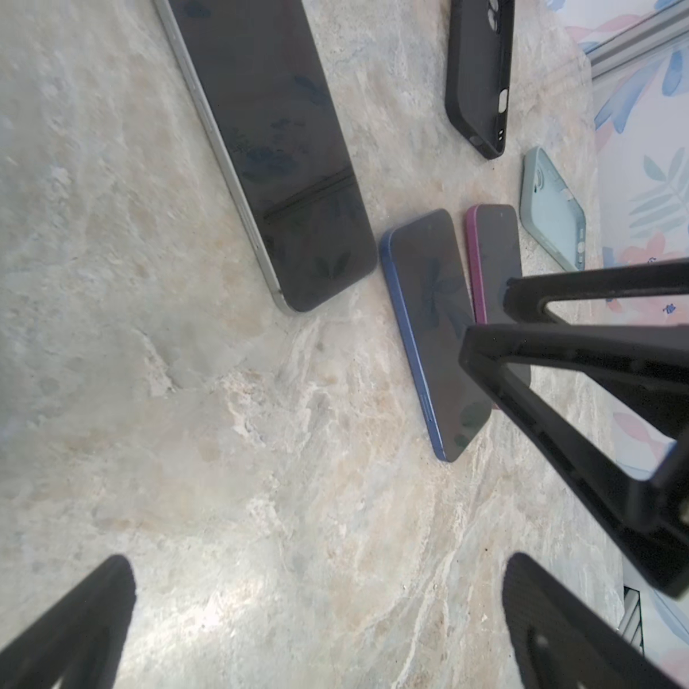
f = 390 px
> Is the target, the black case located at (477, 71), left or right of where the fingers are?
Right.
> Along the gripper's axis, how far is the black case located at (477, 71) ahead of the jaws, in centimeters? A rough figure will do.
29 cm.
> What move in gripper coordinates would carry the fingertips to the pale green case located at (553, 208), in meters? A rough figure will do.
0.24 m to the right, 0.04 m up and 0.34 m forward.
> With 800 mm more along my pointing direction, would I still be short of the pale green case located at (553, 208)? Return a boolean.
False
